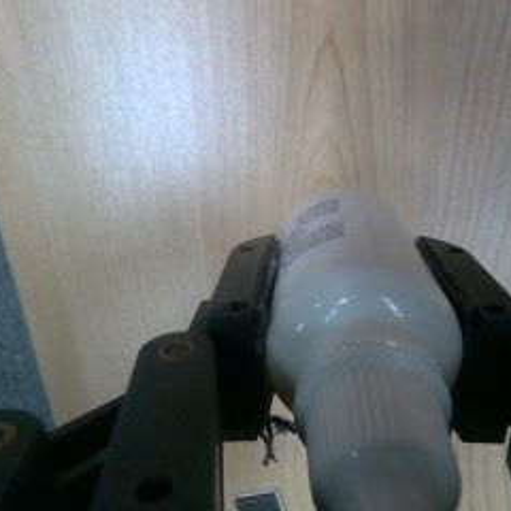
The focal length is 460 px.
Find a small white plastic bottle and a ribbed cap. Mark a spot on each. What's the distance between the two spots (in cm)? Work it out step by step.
Small white plastic bottle: pixel (365, 345), depth: about 6.8 cm
Ribbed cap: pixel (371, 407), depth: about 6.0 cm
Difference across the image: about 0.7 cm
Depth difference = 6.8 - 6.0 = 0.8 cm
Distance = sqrt(difference across the image^2 + depth difference^2) = sqrt(0.7^2 + 0.8^2) = 1.1 cm
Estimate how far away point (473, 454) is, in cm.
22.2
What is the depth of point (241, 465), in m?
0.23
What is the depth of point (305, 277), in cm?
7.9
